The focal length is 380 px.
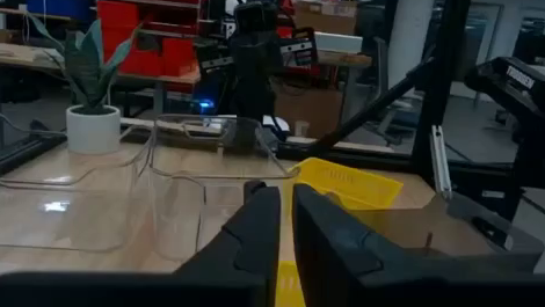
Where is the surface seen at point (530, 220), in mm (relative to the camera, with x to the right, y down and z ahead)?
(1786, 465, 2670)

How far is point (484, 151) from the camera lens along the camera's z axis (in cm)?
344.0

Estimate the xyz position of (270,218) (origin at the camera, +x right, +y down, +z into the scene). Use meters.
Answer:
(-0.001, 0.014, 0.082)

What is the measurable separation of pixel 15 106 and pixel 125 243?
13.197 feet

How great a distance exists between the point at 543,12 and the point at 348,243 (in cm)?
603.8

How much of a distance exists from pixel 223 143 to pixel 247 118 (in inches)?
3.26

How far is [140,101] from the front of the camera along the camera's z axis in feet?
10.56

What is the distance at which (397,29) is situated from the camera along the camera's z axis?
4.76 metres

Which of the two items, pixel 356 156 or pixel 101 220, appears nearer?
pixel 101 220

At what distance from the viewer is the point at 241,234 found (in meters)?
0.07

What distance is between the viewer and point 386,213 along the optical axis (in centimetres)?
48.4

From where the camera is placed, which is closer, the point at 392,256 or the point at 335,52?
the point at 392,256

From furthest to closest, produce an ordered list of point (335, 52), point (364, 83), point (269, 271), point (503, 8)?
point (503, 8) → point (364, 83) → point (335, 52) → point (269, 271)

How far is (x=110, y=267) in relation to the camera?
40.2 centimetres

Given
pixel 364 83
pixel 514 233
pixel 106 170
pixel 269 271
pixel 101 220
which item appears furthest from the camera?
pixel 364 83

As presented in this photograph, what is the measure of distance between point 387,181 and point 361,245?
0.54m

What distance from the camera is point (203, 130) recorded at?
2.757 ft

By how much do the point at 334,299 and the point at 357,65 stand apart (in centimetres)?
232.4

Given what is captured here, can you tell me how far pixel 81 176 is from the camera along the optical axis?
60.5 centimetres

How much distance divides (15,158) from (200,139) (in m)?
0.35

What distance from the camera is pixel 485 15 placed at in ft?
15.90

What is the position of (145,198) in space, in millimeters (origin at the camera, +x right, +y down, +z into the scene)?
(-192, 68, 562)

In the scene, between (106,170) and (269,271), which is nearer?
(269,271)
